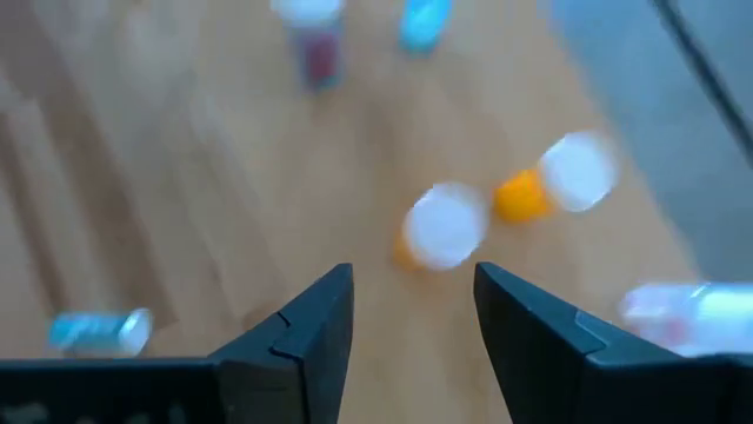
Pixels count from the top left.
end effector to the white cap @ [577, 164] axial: 4.3 cm
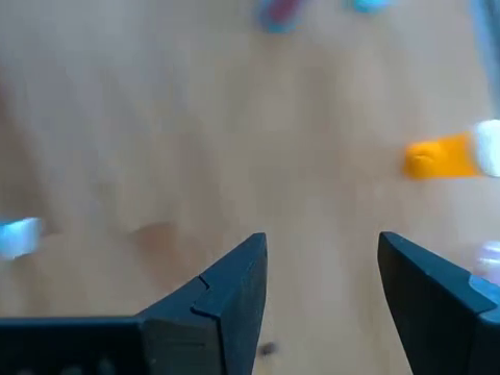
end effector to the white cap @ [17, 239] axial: 12.5 cm
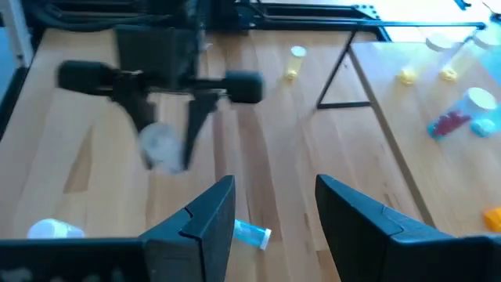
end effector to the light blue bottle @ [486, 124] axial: 18.2 cm
